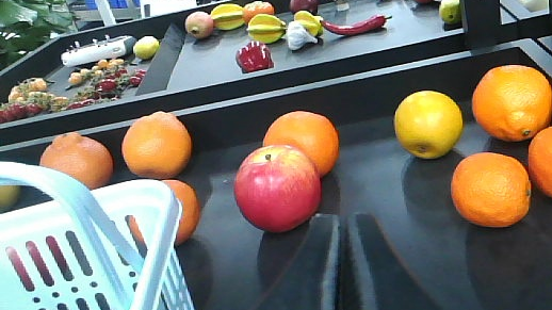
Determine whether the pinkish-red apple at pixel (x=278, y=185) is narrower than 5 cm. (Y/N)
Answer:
N.
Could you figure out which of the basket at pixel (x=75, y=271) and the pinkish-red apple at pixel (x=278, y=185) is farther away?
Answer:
The pinkish-red apple.
